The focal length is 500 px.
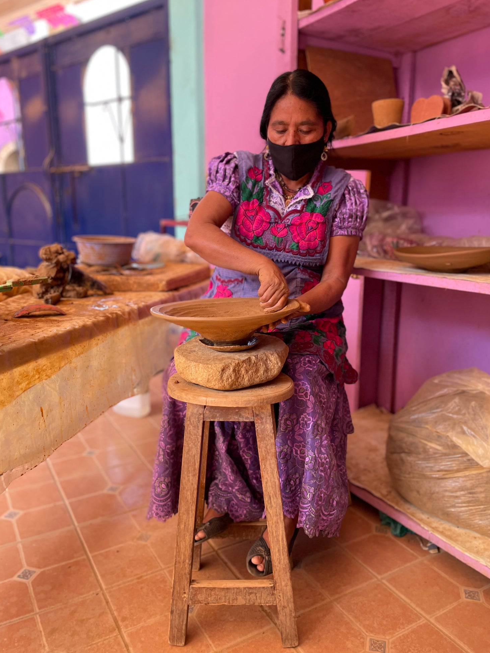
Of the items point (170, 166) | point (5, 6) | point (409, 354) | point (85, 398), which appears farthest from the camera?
point (5, 6)

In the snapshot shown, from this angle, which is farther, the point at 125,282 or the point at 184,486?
the point at 125,282

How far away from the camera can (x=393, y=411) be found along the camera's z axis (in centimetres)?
289

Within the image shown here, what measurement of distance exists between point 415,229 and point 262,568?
178cm

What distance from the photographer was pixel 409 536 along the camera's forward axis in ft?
6.87

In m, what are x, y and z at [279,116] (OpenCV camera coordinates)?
(0.12, -0.73, 1.76)

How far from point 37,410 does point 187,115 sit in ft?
11.8

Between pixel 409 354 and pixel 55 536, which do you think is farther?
pixel 409 354

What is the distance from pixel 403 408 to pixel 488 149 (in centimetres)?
122

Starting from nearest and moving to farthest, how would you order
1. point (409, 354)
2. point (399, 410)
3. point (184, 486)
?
point (184, 486)
point (399, 410)
point (409, 354)

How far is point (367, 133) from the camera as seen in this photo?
6.72 feet

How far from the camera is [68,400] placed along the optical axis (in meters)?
1.67

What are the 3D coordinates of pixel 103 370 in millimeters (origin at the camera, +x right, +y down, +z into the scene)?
(-523, 164, 1864)

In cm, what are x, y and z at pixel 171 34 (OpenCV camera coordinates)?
(-64, -254, 440)

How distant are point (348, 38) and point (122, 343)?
172cm

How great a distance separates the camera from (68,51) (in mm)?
5675

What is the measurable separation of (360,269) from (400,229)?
0.57 m

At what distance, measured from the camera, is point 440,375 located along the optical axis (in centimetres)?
218

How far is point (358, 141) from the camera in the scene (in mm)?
2080

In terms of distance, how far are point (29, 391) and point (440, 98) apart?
5.64 ft

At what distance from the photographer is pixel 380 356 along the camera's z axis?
9.41 ft

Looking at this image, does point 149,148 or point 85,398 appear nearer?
point 85,398

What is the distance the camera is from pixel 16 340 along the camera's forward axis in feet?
4.89
